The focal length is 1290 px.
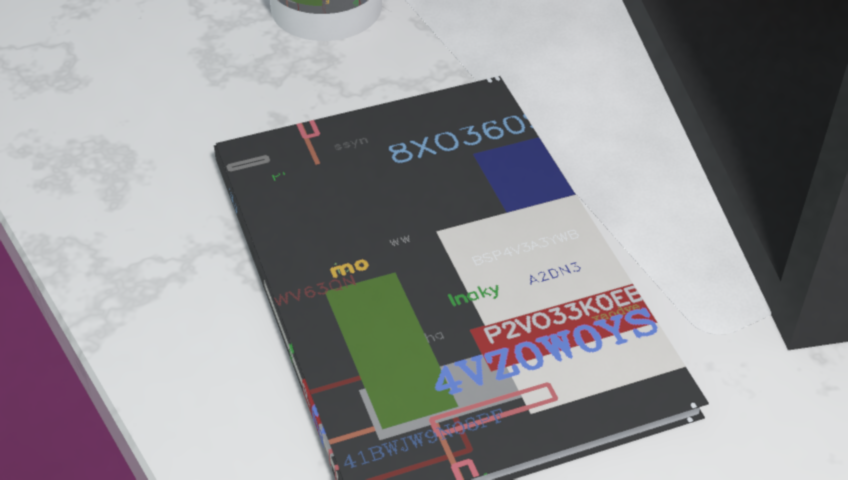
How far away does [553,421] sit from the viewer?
0.427m

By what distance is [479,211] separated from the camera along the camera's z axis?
0.495m

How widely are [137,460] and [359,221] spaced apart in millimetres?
123

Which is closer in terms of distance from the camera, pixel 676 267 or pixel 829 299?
pixel 829 299

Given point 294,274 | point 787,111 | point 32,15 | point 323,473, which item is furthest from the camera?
point 32,15

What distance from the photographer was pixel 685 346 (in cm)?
46.1

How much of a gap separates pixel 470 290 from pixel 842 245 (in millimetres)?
130

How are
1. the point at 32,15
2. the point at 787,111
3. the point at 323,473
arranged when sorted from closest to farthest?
the point at 323,473, the point at 787,111, the point at 32,15

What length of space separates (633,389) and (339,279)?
0.113m

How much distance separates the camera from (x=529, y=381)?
0.439 m

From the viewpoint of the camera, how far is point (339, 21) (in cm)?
57.6

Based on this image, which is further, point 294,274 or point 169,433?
point 294,274

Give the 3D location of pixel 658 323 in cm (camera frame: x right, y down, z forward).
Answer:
(8.3, 3.0, 45.6)

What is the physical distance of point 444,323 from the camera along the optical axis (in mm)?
456

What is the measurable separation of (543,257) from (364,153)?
0.291 feet

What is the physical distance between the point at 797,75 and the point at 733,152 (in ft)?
0.193

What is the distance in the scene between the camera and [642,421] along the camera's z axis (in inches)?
16.82

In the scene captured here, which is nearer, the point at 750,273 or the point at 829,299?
the point at 829,299

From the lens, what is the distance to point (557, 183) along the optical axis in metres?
0.505

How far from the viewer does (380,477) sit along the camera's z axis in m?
0.412

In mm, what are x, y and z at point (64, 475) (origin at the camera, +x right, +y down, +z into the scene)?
(-343, 225, 1227)

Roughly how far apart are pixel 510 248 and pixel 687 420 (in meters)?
0.093

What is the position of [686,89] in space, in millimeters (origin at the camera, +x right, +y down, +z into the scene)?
(109, -62, 532)
